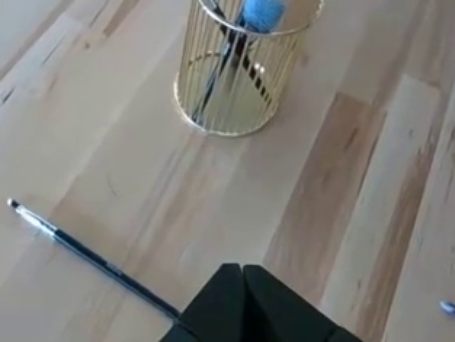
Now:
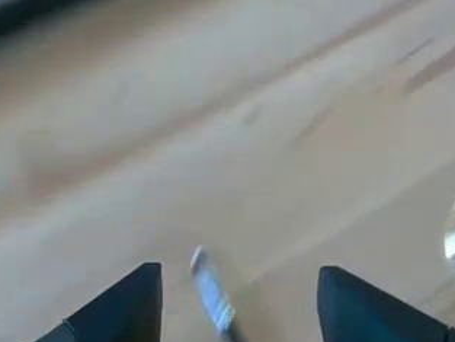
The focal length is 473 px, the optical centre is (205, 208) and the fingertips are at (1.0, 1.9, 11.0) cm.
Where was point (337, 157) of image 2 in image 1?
[82, 94]
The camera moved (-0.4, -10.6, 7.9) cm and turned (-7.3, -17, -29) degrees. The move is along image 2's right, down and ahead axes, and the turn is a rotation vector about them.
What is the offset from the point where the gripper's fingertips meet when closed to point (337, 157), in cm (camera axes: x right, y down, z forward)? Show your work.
In image 1: (82, 94)
Lens distortion: small
With the camera's turn undone = (82, 94) rotated by (7.3, 17, 29) degrees = (305, 20)
Parallax in y = 20 - 157 = -137 px
Pixels from centre = 20 - 208 = -188 px
Depth = (focal length * move down - pixels from centre * move ahead) / parallax = (473 * (-10.6) - (-188) * 7.9) / (-137) = (-5013.8 - (-1485.2)) / (-137) = -3528.6 / (-137) = 25.8 cm
Right of the camera = (x - centre x) * depth / focal length = (337 - 205) * 25.8 / 473 = 7.2 cm
Down from the camera = (y - centre y) * depth / focal length = (157 - 208) * 25.8 / 473 = -2.8 cm
From the fingertips = (right, down, depth) - fingertips = (7.2, -2.8, 25.8) - (1.0, 1.9, 11.0) = (6.2, -4.7, 14.8) cm
Between the fingers? no
